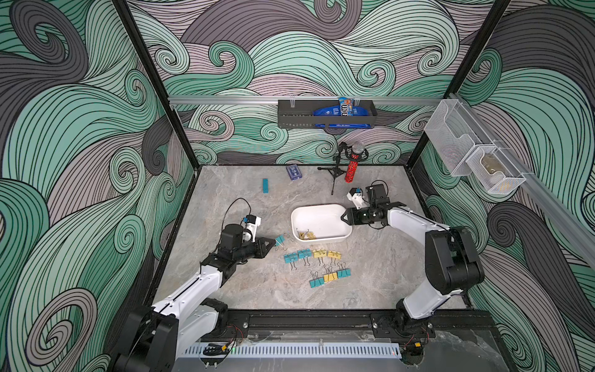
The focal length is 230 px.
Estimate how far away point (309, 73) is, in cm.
89.9
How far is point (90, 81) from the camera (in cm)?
63.0
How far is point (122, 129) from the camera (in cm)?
74.3
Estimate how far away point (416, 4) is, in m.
0.740
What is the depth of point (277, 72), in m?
0.908
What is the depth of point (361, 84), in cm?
93.7
